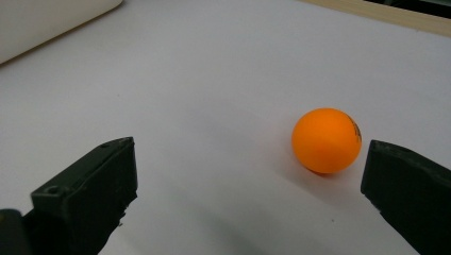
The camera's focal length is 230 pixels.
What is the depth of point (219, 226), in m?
0.13
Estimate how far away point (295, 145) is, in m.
0.14
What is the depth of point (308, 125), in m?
0.14
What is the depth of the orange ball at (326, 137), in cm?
13.7
